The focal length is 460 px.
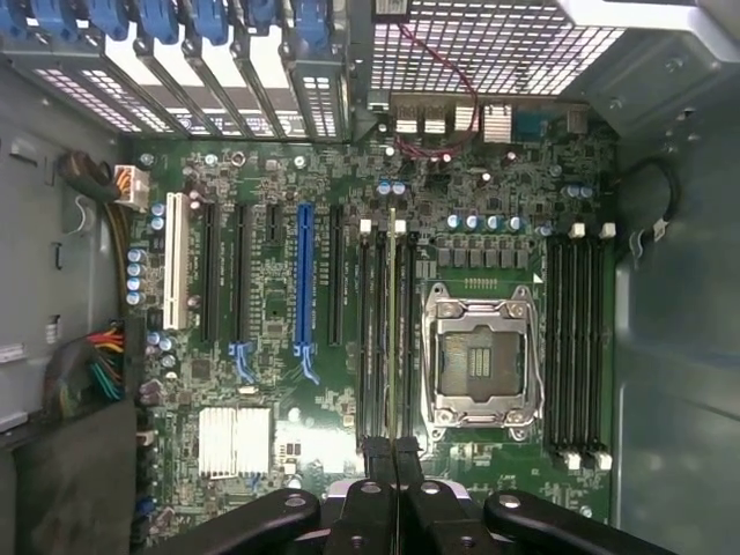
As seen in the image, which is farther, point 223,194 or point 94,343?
point 223,194

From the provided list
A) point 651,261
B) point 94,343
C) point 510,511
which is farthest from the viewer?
point 651,261

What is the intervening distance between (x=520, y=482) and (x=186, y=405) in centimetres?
22.6

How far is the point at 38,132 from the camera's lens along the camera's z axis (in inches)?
8.71

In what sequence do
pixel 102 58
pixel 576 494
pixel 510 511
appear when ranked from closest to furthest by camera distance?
1. pixel 510 511
2. pixel 102 58
3. pixel 576 494

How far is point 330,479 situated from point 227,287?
5.61 inches

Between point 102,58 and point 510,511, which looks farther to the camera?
point 102,58

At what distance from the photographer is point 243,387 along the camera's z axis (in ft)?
0.972

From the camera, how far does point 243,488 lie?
0.296m

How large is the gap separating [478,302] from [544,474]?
124 mm

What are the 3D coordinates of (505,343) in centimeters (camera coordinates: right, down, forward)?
(9.0, 4.0, 29.9)

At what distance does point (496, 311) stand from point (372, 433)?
11.3cm

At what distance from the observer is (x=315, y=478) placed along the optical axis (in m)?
0.297

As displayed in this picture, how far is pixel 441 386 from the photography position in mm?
297

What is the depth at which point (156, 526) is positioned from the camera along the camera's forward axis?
29.1 cm

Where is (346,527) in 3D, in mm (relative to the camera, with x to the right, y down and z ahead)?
(-4, 45, 83)

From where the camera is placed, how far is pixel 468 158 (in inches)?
11.91

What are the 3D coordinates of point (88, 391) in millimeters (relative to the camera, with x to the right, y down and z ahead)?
(-158, 61, 255)

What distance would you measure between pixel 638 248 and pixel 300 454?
0.253m

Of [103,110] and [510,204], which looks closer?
[103,110]

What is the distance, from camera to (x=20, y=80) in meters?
0.207

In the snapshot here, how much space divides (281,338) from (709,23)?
0.262 meters

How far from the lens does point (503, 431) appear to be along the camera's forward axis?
0.300m
